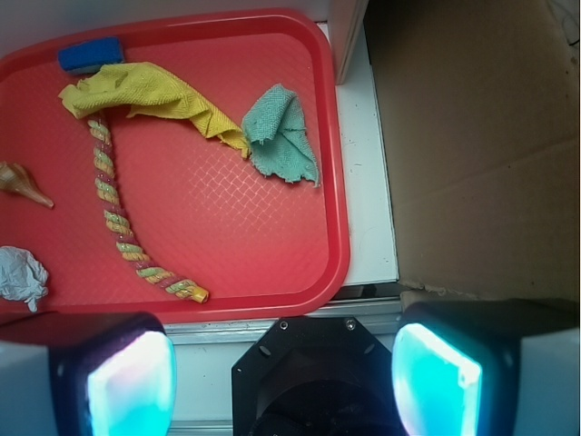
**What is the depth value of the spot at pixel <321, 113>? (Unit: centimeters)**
26.7 centimetres.

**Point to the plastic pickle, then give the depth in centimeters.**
I can't spot any plastic pickle.

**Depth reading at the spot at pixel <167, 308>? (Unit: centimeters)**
25.5 centimetres.

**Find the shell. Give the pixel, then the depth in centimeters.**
<20, 182>, 26.2 centimetres

